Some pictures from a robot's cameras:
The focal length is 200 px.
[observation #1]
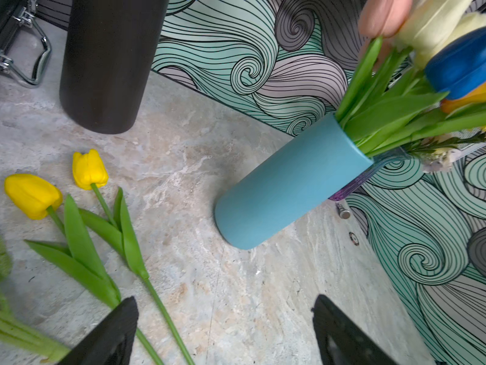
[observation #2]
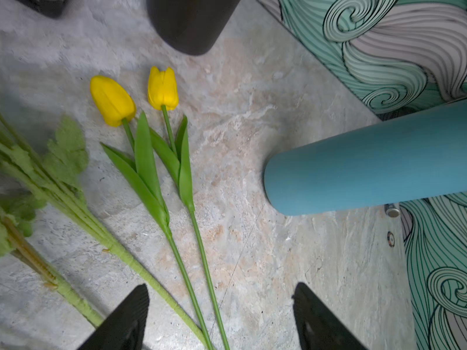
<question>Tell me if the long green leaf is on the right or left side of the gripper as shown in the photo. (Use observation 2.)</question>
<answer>left</answer>
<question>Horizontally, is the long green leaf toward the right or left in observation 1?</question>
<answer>left</answer>
